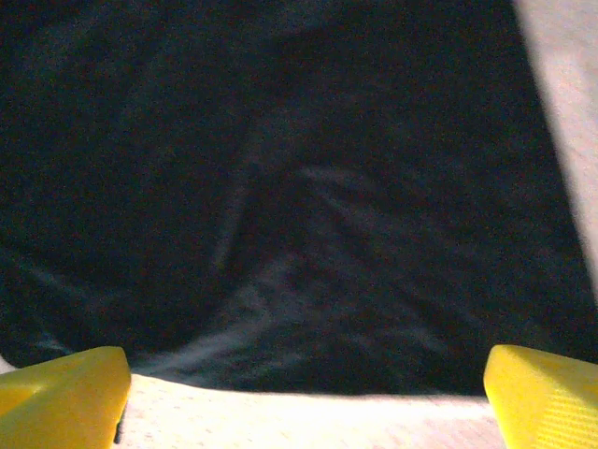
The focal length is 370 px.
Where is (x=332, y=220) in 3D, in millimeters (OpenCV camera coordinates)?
(23, -6, 264)

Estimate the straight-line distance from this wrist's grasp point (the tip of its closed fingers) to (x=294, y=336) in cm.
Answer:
19.6

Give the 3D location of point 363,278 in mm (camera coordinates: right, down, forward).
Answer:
(44, 35, 257)

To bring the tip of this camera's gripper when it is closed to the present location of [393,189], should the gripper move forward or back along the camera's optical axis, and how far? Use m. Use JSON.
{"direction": "forward", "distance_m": 0.152}

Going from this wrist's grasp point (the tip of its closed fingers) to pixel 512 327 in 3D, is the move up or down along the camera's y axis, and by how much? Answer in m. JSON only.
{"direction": "down", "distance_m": 0.026}

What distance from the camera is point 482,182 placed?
22.2 cm

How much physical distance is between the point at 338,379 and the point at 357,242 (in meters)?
0.10

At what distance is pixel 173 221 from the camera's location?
32.8 cm

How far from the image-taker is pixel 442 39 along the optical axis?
8.93 inches

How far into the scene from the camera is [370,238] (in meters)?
0.25

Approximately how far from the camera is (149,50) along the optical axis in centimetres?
32.8

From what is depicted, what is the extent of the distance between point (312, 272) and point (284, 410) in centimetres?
11.8

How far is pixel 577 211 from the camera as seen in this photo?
0.666 feet

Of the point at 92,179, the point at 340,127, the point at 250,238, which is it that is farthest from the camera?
the point at 92,179

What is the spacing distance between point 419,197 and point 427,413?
146 millimetres

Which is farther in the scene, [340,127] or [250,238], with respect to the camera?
[250,238]

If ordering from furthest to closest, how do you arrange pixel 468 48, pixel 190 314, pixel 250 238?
pixel 190 314
pixel 250 238
pixel 468 48

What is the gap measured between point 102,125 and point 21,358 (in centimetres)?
29.0

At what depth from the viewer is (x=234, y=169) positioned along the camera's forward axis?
29.8 cm

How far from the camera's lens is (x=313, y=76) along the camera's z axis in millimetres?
265

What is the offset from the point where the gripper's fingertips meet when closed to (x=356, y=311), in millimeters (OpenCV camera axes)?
(39, 25, 168)

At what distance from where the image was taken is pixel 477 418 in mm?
232

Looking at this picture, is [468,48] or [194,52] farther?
[194,52]

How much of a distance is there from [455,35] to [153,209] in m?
0.28

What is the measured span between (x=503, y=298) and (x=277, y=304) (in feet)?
0.51

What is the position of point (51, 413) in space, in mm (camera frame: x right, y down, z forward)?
(-46, 34, 67)
